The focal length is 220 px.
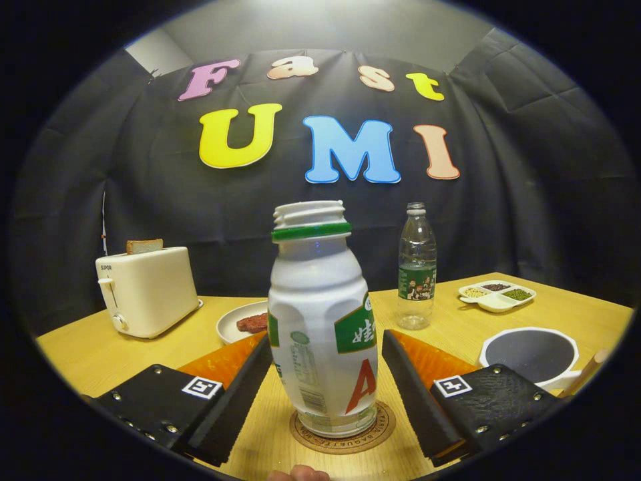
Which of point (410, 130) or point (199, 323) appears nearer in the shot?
point (199, 323)

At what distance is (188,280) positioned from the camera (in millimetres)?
402

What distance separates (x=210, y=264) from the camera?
0.652m

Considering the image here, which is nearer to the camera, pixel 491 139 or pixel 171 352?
pixel 171 352

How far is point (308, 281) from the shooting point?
92mm

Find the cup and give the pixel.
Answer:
[531, 353]

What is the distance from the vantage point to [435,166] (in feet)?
2.339

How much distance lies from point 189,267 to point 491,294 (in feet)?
2.082

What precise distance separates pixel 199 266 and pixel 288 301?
2.242 feet

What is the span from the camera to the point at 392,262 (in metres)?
0.705

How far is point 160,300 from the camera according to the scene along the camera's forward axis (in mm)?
289

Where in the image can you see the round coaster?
[344,445]

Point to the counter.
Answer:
[91, 353]

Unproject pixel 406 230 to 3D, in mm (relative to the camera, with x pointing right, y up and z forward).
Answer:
(120, 16, 288)

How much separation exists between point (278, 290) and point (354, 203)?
63.4cm

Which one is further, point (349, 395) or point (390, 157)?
point (390, 157)

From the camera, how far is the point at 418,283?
10.41 inches

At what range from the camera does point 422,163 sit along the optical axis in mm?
716

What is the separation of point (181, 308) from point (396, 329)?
38.7 cm

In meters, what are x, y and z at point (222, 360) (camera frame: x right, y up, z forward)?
(-0.054, -0.072, 0.092)
